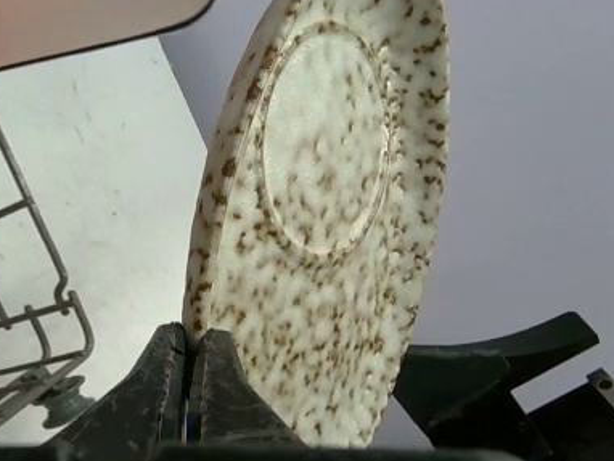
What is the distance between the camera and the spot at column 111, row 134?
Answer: 21.1 inches
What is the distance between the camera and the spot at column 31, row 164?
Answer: 17.4 inches
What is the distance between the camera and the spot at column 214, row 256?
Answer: 5.3 inches
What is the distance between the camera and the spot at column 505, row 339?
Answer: 13.4 inches
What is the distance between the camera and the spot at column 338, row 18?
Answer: 7.0 inches
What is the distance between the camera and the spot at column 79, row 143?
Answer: 19.5 inches
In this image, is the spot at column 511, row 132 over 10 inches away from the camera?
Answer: yes
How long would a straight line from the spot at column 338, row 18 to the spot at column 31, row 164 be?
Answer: 13.2 inches
